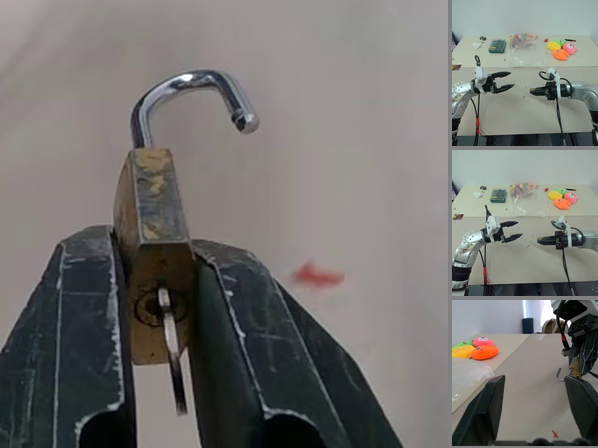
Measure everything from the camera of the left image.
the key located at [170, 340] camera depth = 3.6 in.
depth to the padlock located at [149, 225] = 3.6 in.
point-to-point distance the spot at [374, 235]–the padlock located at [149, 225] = 4.7 in.
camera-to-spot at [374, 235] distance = 7.8 in.
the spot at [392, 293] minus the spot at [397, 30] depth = -1.6 in.
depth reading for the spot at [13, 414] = 2.3 in.
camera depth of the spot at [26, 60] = 12.3 in.
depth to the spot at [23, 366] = 2.5 in.
